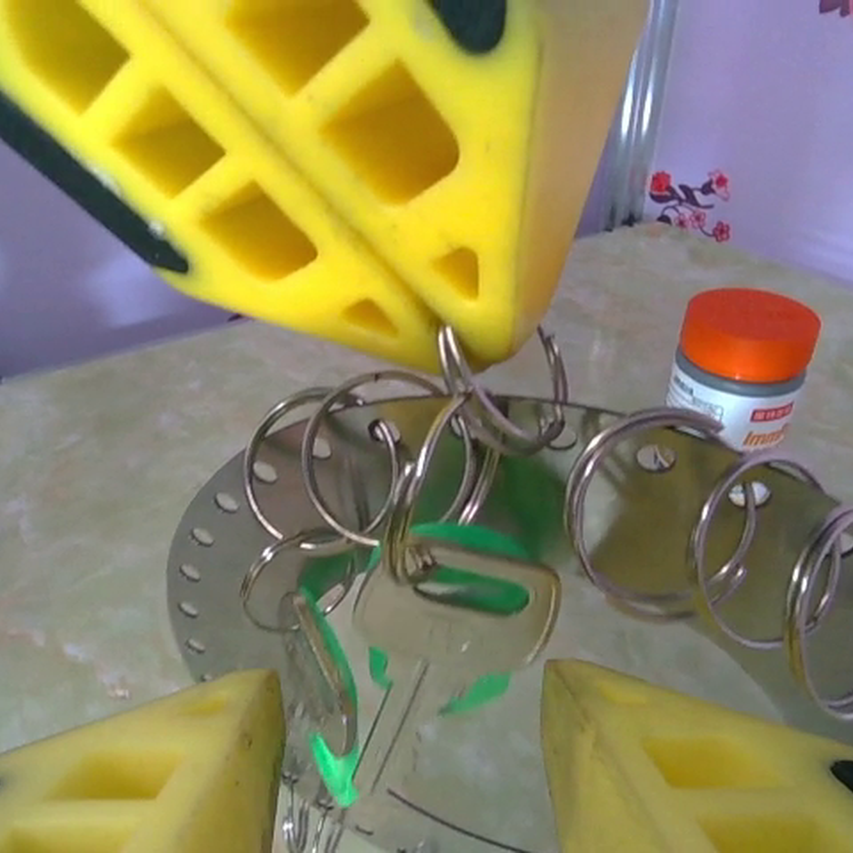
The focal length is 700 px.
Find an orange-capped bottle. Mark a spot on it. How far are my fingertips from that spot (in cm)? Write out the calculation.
Where the fingertips would meet: pixel (412, 698), depth: about 9.3 cm
Orange-capped bottle: pixel (747, 342), depth: about 26.8 cm
Ahead = object depth - fingertip depth = 26.8 - 9.3 = 17.5 cm
Right of the fingertips: about 13.4 cm
Down from the fingertips: about -7.0 cm
Straight-line distance = sqrt(ahead^2 + right^2 + down^2) = sqrt(17.5^2 + 13.4^2 + (-7.0)^2) = 23.1 cm
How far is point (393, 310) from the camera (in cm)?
7.3
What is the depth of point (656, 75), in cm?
69.1
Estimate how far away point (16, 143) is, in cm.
6.9
